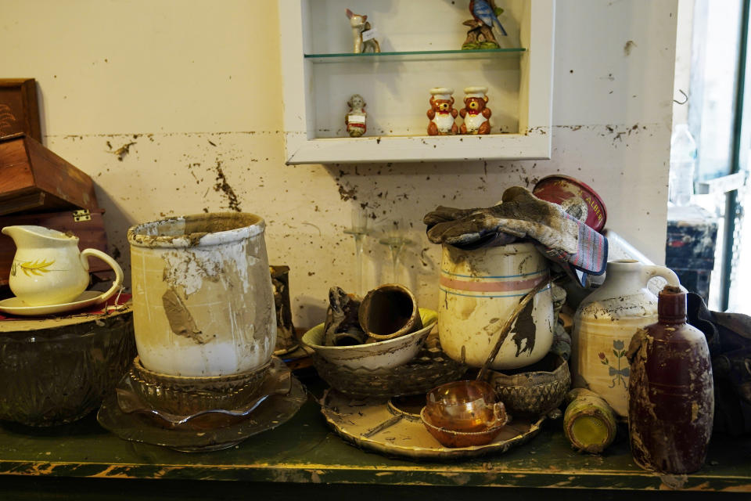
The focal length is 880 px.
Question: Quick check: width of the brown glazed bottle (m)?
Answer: 0.099

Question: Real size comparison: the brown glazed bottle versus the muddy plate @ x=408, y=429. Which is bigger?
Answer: muddy plate

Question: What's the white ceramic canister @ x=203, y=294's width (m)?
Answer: 0.196

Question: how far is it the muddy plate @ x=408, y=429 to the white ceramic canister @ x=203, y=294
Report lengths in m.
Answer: 0.316

